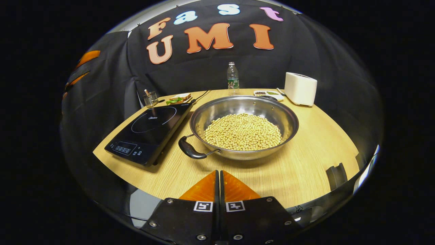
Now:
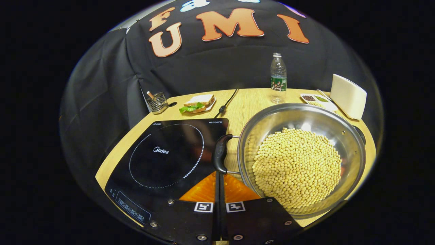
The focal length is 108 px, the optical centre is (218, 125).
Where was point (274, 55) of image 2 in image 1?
[229, 63]
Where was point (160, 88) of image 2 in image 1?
[152, 89]
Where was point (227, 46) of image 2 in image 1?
[204, 57]
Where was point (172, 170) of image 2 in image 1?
[157, 123]
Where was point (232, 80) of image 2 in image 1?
[207, 84]
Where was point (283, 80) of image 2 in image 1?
[234, 80]
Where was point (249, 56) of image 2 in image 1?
[220, 65]
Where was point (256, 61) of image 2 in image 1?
[226, 69]
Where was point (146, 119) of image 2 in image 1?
[139, 111]
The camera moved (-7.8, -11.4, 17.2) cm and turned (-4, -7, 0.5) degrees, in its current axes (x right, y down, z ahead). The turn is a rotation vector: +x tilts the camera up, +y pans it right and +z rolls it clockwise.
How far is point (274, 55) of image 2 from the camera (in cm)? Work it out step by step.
Same point in image 1: (229, 63)
Lens distortion: too large to triangulate
Estimated depth ≈ 25.7 cm
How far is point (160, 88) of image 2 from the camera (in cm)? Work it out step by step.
Same point in image 1: (152, 89)
Lens distortion: too large to triangulate
Estimated depth ≈ 72.0 cm
